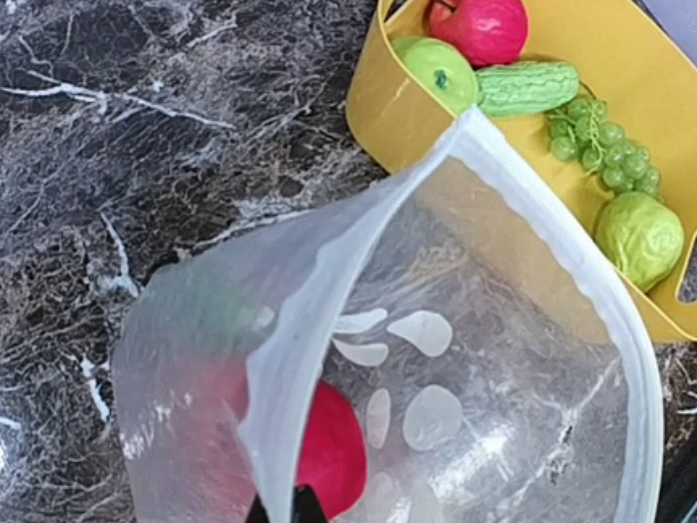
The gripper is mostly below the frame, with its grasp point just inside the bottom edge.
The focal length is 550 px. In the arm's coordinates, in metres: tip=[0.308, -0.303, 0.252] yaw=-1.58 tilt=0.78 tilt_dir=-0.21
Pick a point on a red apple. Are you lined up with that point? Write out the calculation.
Red apple: pixel (478, 16)
Going straight down, the gripper lands at: (210, 435)
Gap right in the picture ≈ 0.183 m
Gap up in the picture ≈ 0.277 m
Picture right, in the arm's axes = (cos(yaw), sin(yaw)) = (cos(-1.58), sin(-1.58)) = (-0.009, -1.000)
Picture up, in the arm's axes = (-sin(yaw), cos(yaw)) = (1.000, -0.009)
Move = gap right × picture right + gap up × picture up = 0.183 × (-0.009, -1.000) + 0.277 × (1.000, -0.009) = (0.275, -0.185) m
Target = tip + move = (0.308, -0.303) + (0.275, -0.185) = (0.583, -0.488) m
Distance to move = √(0.275² + (-0.185)²) = 0.331 m
Lined up (within 0.02 m)? 0.331 ≥ 0.02, so no
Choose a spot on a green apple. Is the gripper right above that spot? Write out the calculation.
Green apple: pixel (428, 58)
Going straight down, the gripper lands at: (210, 435)
Gap right in the picture ≈ 0.128 m
Gap up in the picture ≈ 0.221 m
Picture right, in the arm's axes = (cos(yaw), sin(yaw)) = (cos(-1.58), sin(-1.58)) = (-0.009, -1.000)
Picture up, in the arm's axes = (-sin(yaw), cos(yaw)) = (1.000, -0.009)
Move = gap right × picture right + gap up × picture up = 0.128 × (-0.009, -1.000) + 0.221 × (1.000, -0.009) = (0.220, -0.130) m
Target = tip + move = (0.308, -0.303) + (0.220, -0.130) = (0.528, -0.433) m
Distance to move = √(0.220² + (-0.130)²) = 0.256 m
Lined up (within 0.02 m)? 0.256 ≥ 0.02, so no
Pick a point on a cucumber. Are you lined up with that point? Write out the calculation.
Cucumber: pixel (518, 89)
Going straight down, the gripper lands at: (210, 435)
Gap right in the picture ≈ 0.221 m
Gap up in the picture ≈ 0.232 m
Picture right, in the arm's axes = (cos(yaw), sin(yaw)) = (cos(-1.58), sin(-1.58)) = (-0.009, -1.000)
Picture up, in the arm's axes = (-sin(yaw), cos(yaw)) = (1.000, -0.009)
Move = gap right × picture right + gap up × picture up = 0.221 × (-0.009, -1.000) + 0.232 × (1.000, -0.009) = (0.230, -0.223) m
Target = tip + move = (0.308, -0.303) + (0.230, -0.223) = (0.538, -0.526) m
Distance to move = √(0.230² + (-0.223)²) = 0.320 m
Lined up (within 0.02 m)? 0.320 ≥ 0.02, so no
